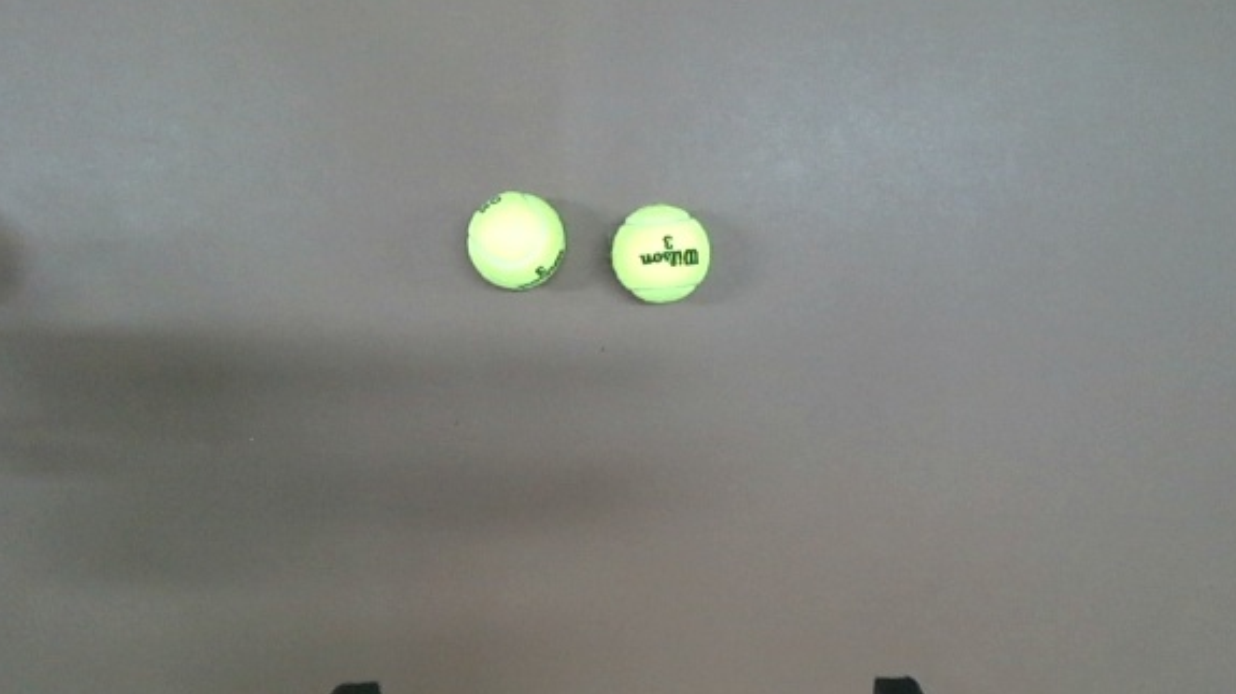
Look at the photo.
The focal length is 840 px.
Operator: the tennis ball at (663, 250), width
Measure in cm. Answer in JSON.
Robot: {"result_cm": 6.5}
Operator: Camera distance of the tennis ball at (663, 250)? Measure in cm. Answer in JSON.
Robot: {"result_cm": 55.9}
